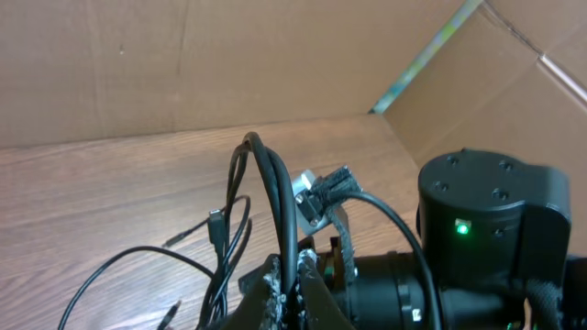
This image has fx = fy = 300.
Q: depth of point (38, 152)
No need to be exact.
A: 58 cm
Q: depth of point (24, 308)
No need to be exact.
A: 45 cm
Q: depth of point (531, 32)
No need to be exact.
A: 71 cm
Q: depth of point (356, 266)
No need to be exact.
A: 21 cm
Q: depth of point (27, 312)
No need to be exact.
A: 44 cm
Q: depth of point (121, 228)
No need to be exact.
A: 56 cm
